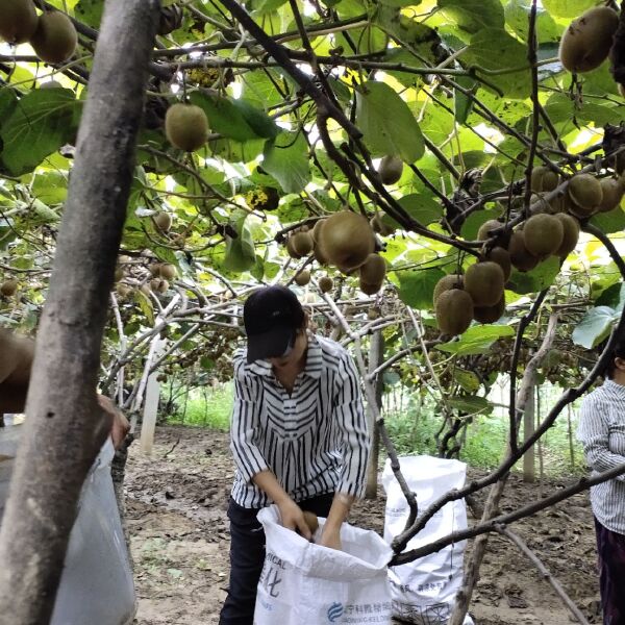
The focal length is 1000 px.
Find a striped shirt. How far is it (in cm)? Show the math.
Position in the image: (299, 426)
Edges: (259, 507), (332, 341)
Size in pixels = √((332 − 259)² + (507 − 341)²) = 181 px
Physical size ≈ 53.8 cm
Depth = focal length × physical size / size in pixels = 1000 × 53.8 / 181 = 297.2 cm
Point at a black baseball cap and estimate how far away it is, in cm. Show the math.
Position in the image: (271, 322)
Edges: (258, 359), (281, 286)
Size in pixels = √((281 − 258)² + (359 − 286)²) = 77 px
Physical size ≈ 21.1 cm
Depth = focal length × physical size / size in pixels = 1000 × 21.1 / 77 = 274.0 cm
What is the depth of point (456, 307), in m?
1.928
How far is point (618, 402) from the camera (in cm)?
352.8
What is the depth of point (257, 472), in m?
2.895
